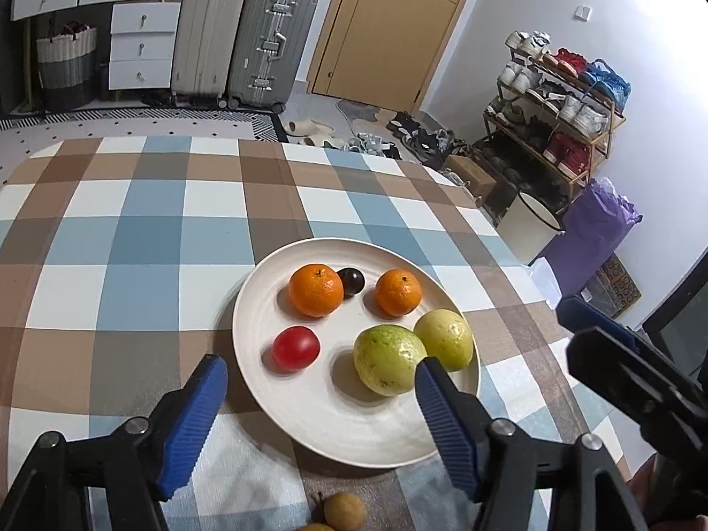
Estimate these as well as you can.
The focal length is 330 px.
Query: Width of the red tomato please. Report lengths in centimetres.
Result: 3.9
Query: If I'm looking through this camera, how far away is the purple bag, in centimetres?
Result: 119.9
Query: Given the red tomato and the shoe rack, return the one farther from the camera.
Result: shoe rack
Query: what is distance of the cream plate to the camera
Report lengths in centimetres.
Result: 26.5
